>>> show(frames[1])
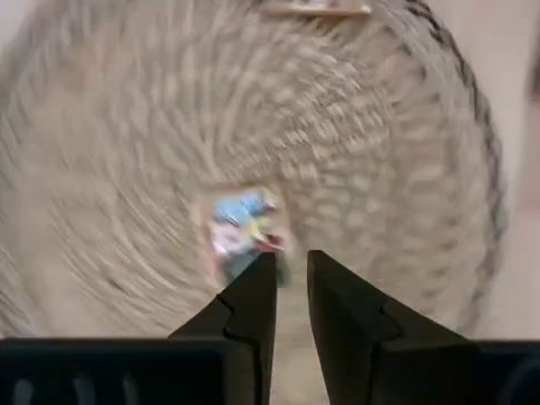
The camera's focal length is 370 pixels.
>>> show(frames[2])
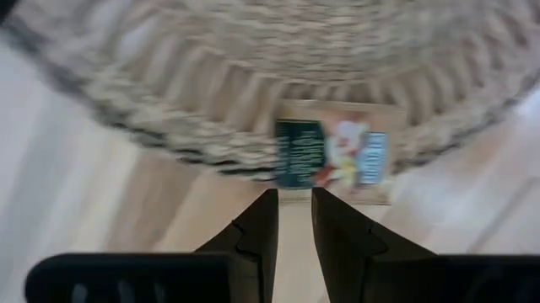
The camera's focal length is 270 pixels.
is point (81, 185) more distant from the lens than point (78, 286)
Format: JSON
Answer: {"result": true}
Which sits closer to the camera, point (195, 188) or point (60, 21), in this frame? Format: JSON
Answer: {"result": "point (60, 21)"}
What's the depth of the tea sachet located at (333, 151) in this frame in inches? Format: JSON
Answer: {"result_in": 6.8}
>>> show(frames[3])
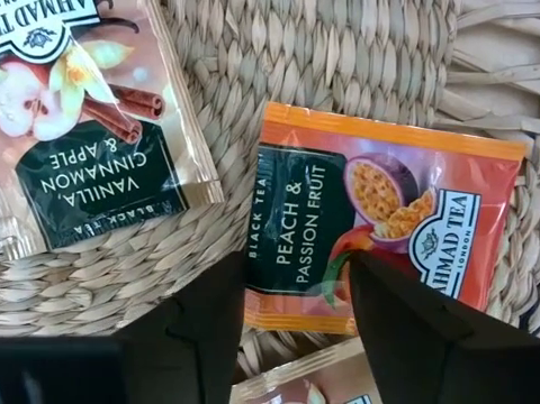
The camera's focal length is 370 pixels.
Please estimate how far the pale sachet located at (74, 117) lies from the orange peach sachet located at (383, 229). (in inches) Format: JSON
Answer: {"result_in": 3.5}
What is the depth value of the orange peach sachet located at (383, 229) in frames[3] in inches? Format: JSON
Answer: {"result_in": 4.1}
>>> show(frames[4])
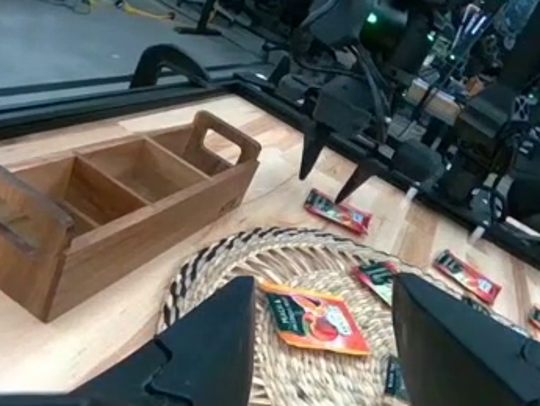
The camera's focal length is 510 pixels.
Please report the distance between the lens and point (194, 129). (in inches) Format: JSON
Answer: {"result_in": 18.8}
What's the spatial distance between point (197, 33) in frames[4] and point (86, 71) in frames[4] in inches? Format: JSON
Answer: {"result_in": 78.2}
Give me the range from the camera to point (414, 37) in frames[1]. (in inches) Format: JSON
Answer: {"result_in": 10.0}
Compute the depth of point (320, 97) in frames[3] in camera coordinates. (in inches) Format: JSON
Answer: {"result_in": 4.2}
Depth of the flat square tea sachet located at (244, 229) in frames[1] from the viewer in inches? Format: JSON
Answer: {"result_in": 9.8}
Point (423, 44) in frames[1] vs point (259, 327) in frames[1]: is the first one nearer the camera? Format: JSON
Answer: {"result": false}
